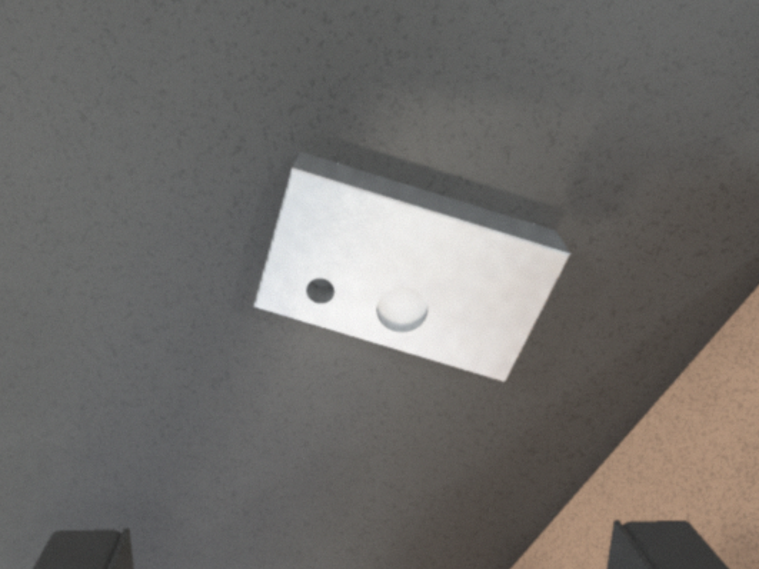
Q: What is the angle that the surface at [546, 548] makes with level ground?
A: 90°
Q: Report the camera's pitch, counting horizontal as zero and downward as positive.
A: 65°
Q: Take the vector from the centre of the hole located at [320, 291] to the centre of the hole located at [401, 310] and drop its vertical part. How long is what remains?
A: 2 centimetres
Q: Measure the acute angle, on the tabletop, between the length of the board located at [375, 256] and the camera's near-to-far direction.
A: 73°
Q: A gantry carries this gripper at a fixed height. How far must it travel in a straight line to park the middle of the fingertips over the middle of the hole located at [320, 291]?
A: 2 centimetres
